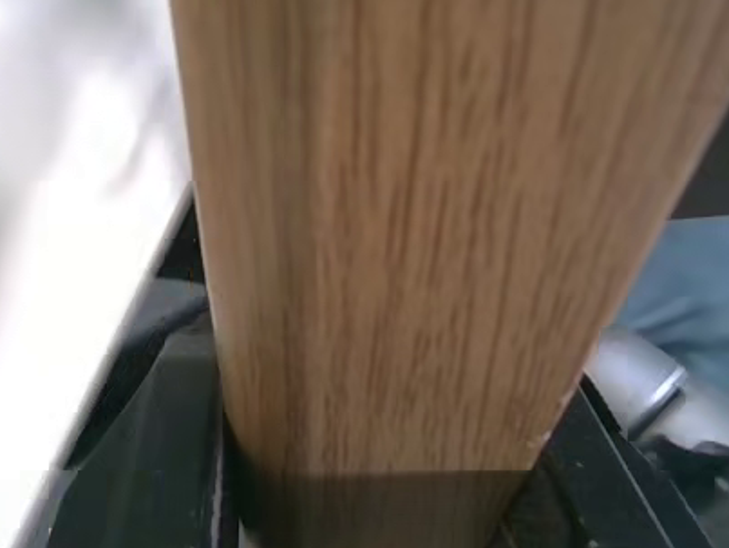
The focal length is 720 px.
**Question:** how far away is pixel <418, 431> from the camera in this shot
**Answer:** about 0.063 metres

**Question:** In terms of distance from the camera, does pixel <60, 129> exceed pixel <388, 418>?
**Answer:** yes

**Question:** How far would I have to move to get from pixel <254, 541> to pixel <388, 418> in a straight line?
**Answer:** about 0.030 metres

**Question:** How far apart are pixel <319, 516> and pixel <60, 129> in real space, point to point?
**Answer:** about 0.229 metres

